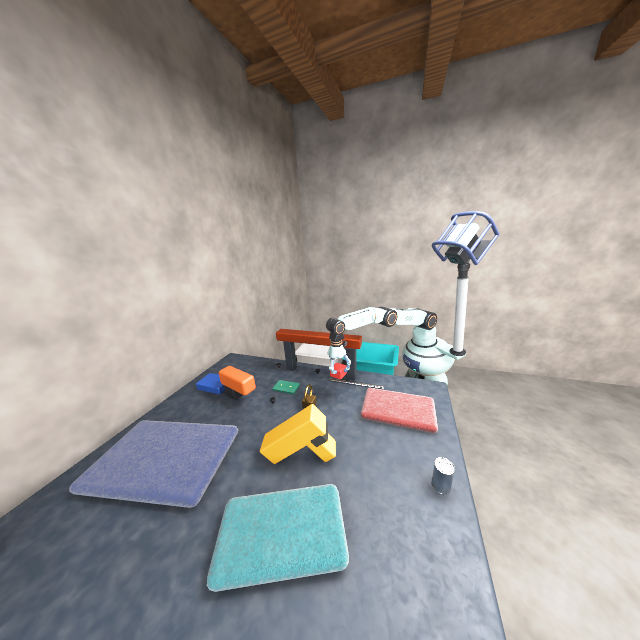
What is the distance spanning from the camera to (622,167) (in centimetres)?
192.0

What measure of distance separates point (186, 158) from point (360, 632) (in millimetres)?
2098

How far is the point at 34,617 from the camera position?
0.590m

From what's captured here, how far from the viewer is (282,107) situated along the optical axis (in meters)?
2.366

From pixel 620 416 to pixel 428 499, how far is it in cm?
266.6

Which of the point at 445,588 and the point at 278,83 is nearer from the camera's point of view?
the point at 445,588

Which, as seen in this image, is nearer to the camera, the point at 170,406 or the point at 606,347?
the point at 170,406

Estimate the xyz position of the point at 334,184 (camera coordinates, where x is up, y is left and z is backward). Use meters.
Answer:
(1.555, -0.166, -2.682)

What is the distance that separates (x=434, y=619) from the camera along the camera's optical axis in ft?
1.795

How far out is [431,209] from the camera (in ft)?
8.066

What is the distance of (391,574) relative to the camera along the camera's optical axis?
2.041 ft

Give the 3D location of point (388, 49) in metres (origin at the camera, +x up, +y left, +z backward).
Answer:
(2.122, -0.537, -1.833)

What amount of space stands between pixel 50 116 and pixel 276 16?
3.945ft

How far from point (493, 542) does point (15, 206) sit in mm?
2678

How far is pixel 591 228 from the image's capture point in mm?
2109

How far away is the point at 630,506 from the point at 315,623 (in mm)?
2176

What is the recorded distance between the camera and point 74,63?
923 mm

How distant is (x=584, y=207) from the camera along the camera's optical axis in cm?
207.6

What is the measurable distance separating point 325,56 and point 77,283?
2109 millimetres

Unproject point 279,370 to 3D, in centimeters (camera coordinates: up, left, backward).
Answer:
(-34.1, 27.3, -157.6)

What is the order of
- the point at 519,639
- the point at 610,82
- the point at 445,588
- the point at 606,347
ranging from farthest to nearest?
1. the point at 606,347
2. the point at 610,82
3. the point at 519,639
4. the point at 445,588

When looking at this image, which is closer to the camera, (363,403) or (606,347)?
(363,403)

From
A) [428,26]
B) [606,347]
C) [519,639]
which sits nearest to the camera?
[519,639]
